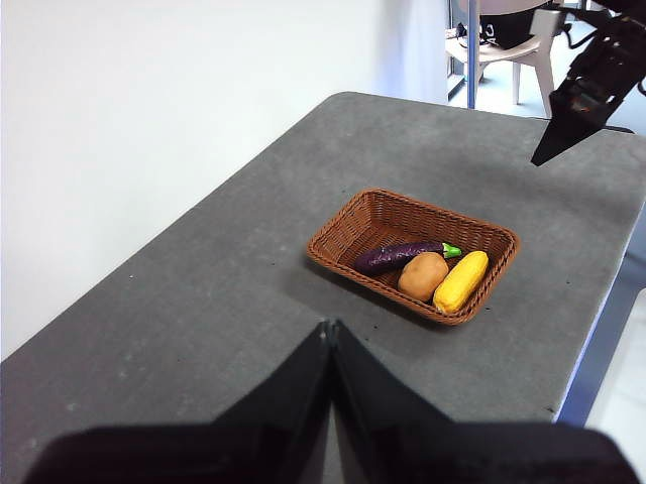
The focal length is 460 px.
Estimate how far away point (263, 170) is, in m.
1.028
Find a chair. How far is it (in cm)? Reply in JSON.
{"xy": [544, 61], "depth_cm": 176.1}
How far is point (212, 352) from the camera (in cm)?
70.5
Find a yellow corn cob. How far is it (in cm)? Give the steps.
Pixel: (459, 280)
Edge pixels: (449, 271), (474, 290)
Size in pixels = sqrt((474 - 449)^2 + (290 - 271)^2) = 31 px
True size ≈ 4.3 cm
Depth = focal length * true size / size in pixels = 460 * 4.3 / 31 = 63.8 cm
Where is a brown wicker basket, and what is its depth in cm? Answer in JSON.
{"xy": [415, 253], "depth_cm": 70.8}
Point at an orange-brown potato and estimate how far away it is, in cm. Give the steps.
Pixel: (424, 276)
Edge pixels: (407, 264), (437, 285)
Size in pixels = sqrt((437 - 407)^2 + (285 - 264)^2) = 37 px
True size ≈ 5.4 cm
Depth = focal length * true size / size in pixels = 460 * 5.4 / 37 = 67.1 cm
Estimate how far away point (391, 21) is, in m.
1.311
